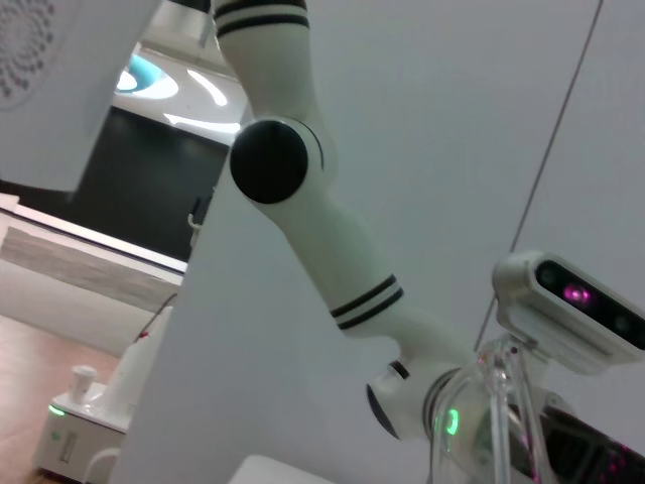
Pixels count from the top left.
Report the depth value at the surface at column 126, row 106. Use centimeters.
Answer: 406.1 cm
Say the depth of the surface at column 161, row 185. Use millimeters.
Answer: 4024 mm
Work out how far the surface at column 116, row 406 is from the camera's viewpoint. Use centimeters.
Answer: 181.9 cm
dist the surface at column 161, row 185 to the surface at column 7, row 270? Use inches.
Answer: 41.3 in
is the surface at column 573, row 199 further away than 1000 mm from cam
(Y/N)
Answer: N
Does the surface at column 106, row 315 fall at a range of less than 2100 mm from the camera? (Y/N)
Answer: N
